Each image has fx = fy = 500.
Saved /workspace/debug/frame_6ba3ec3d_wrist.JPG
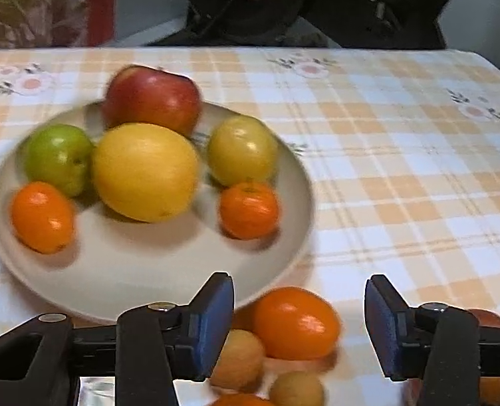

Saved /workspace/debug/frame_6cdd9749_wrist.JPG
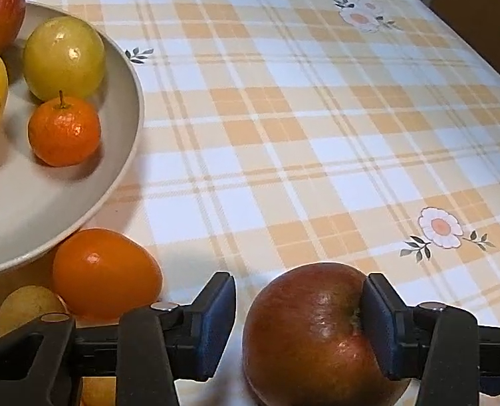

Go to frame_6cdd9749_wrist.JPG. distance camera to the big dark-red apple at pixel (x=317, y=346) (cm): 14.9
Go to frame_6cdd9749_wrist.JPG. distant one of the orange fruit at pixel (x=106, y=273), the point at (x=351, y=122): point at (x=351, y=122)
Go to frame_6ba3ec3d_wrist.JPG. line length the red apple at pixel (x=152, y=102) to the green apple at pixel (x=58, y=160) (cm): 7.0
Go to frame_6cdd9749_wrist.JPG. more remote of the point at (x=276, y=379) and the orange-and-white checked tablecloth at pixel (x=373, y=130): orange-and-white checked tablecloth at pixel (x=373, y=130)
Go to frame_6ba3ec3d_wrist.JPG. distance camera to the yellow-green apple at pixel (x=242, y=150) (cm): 30.5
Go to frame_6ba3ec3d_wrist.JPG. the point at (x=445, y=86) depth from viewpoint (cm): 49.5
